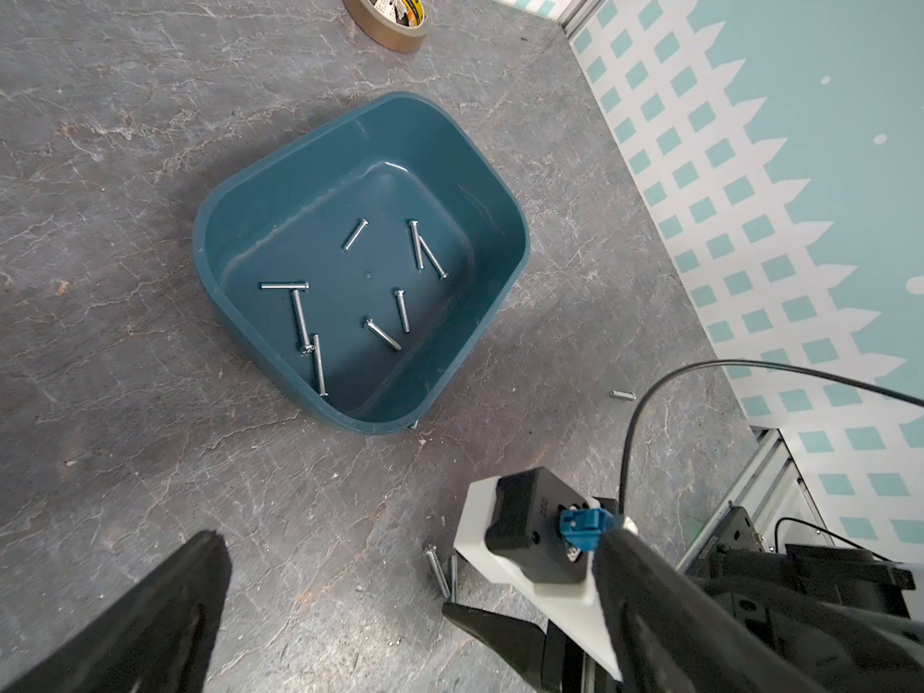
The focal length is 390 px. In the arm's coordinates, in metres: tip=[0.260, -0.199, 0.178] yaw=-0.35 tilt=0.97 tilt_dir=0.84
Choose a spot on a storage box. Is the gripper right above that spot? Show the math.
Storage box: pixel (446, 150)
Spot straight below the gripper: (273, 530)
Error right in the picture ~ 0.099 m
Error up in the picture ~ 0.280 m
Picture right, in the arm's axes = (cos(yaw), sin(yaw)) = (cos(-0.35), sin(-0.35)) = (0.939, -0.343)
Picture up, in the arm's axes = (-sin(yaw), cos(yaw)) = (0.343, 0.939)
Move = error right * picture right + error up * picture up = 0.099 * (0.939, -0.343) + 0.280 * (0.343, 0.939) = (0.189, 0.229) m
New position = tip + move = (0.260, -0.199) + (0.189, 0.229) = (0.449, 0.030) m
Length of the move = sqrt(0.189**2 + 0.229**2) = 0.297 m
Lined up (within 0.02 m)? 0.297 >= 0.02, so no
